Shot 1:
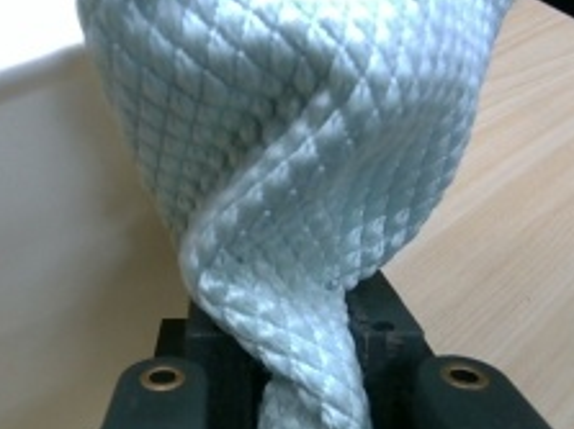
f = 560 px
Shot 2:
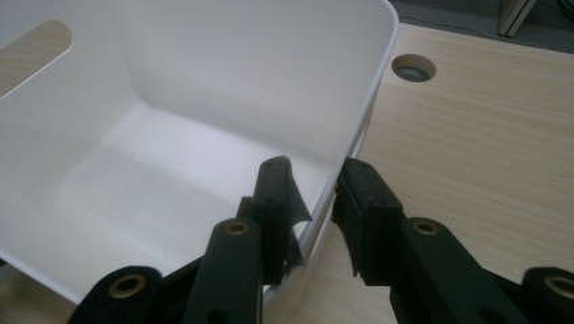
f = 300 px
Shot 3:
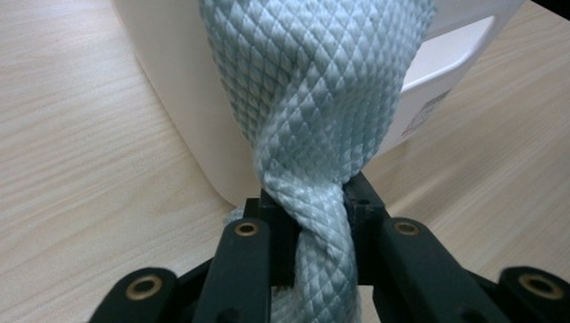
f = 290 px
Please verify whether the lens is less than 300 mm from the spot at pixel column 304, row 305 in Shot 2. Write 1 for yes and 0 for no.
1
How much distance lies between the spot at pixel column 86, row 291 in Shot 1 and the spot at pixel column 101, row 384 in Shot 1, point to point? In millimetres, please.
approximately 38 mm
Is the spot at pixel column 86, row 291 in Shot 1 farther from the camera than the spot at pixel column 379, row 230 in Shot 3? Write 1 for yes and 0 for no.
1
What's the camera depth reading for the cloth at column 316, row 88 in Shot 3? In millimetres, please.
approximately 63 mm
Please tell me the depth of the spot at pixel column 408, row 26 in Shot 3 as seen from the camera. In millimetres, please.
approximately 66 mm
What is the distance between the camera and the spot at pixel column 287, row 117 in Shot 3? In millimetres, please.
approximately 69 mm
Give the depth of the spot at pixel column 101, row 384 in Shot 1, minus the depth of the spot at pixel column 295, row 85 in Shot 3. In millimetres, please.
117 mm
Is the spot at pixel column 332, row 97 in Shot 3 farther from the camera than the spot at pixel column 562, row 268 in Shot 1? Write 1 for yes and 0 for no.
0
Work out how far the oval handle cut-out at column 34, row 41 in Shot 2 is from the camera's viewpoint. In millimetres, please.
approximately 402 mm
